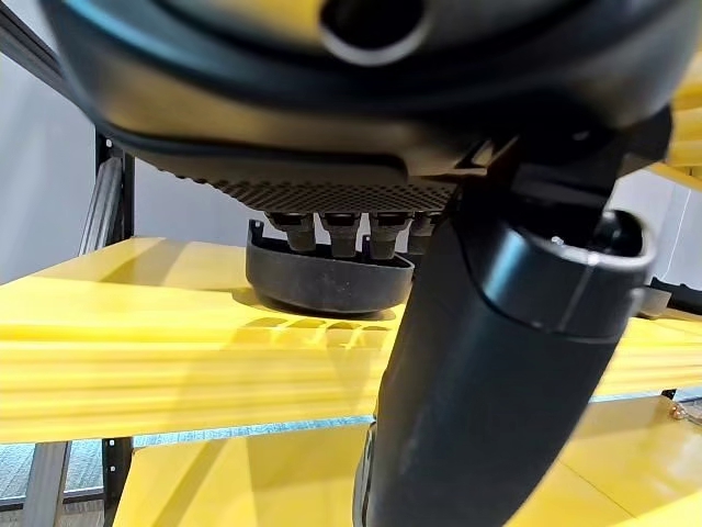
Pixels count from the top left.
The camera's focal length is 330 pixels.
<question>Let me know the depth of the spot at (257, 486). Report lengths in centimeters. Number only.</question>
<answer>50.7</answer>
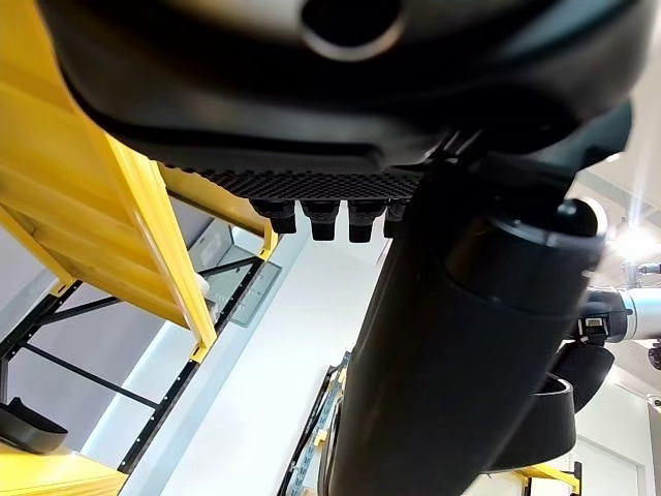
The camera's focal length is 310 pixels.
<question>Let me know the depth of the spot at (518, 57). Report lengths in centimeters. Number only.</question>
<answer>4.2</answer>
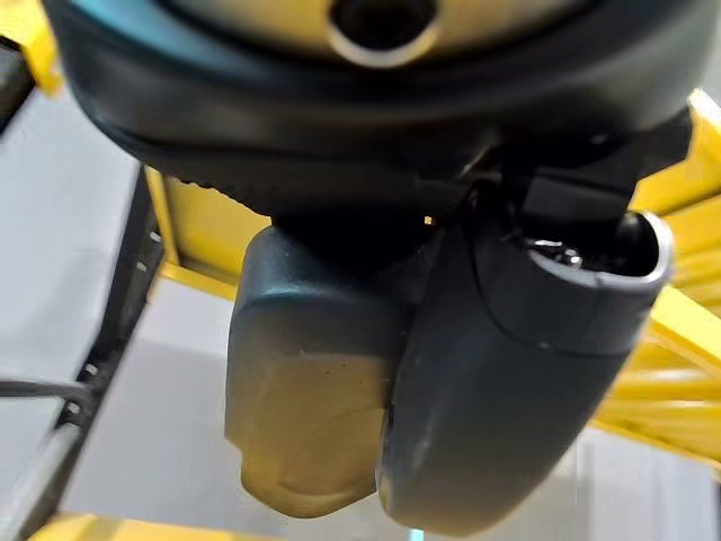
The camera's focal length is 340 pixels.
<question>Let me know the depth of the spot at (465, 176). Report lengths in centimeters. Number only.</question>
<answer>6.3</answer>
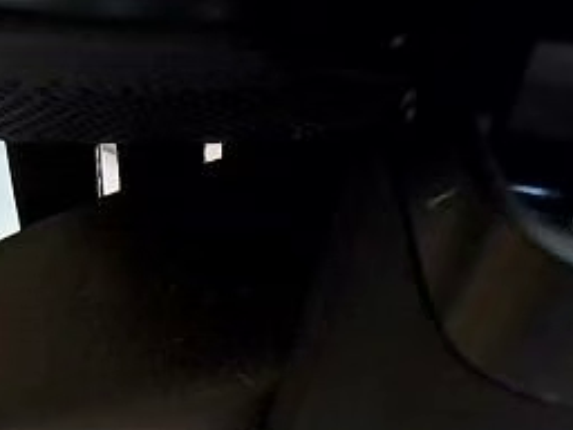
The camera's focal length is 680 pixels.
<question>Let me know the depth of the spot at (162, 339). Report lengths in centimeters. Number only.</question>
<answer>8.2</answer>
